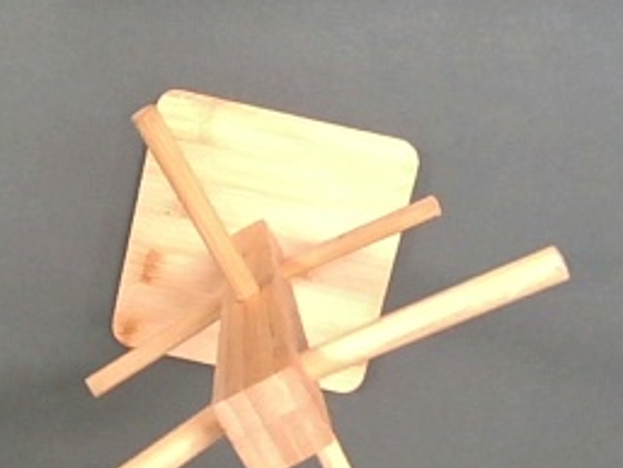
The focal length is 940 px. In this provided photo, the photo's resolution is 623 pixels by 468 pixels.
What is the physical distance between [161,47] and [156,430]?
0.24 metres

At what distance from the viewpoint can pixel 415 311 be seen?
0.868ft

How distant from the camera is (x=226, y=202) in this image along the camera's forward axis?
1.895 ft

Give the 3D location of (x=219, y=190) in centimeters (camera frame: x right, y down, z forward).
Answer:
(-5.7, -2.6, 57.6)

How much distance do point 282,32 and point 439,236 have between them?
0.520ft

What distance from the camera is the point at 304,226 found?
58.4 cm

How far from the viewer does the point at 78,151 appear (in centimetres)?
57.3

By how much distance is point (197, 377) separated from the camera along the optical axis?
597mm

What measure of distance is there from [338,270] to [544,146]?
14.7cm

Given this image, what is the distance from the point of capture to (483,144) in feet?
1.95

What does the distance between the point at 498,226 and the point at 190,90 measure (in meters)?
0.21

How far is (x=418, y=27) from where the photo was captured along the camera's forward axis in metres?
0.58

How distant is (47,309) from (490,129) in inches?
11.73

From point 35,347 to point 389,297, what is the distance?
0.23 metres

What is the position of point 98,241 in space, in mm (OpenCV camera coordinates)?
(-135, 5, 581)

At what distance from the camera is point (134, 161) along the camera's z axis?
57.7 centimetres

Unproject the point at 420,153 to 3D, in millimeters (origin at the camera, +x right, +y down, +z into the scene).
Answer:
(65, -48, 591)

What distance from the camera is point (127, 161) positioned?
22.70 inches
